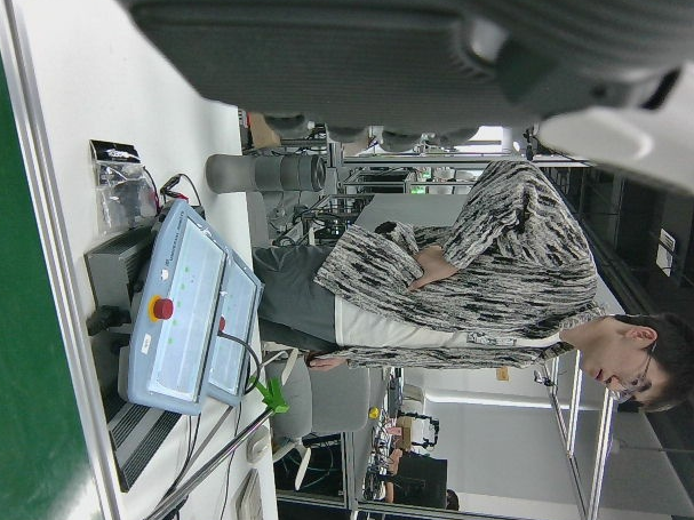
estimated depth of the surface at [633, 391]: 122.4 cm
nearer to lens (the surface at [631, 149] / the surface at [595, 17]): the surface at [595, 17]
farther from camera (the surface at [180, 449] vs the surface at [189, 9]): the surface at [180, 449]
